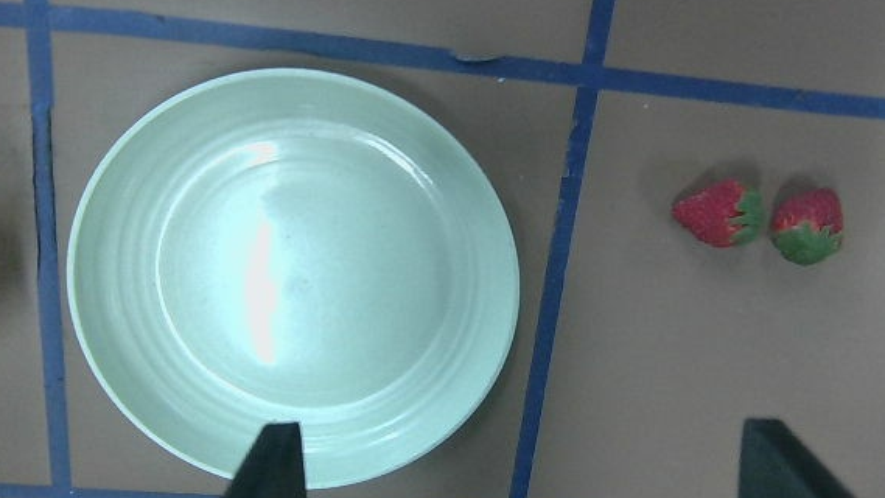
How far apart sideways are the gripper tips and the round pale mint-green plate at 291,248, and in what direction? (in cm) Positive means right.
-9.7

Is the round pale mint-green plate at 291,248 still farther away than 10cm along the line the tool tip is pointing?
yes

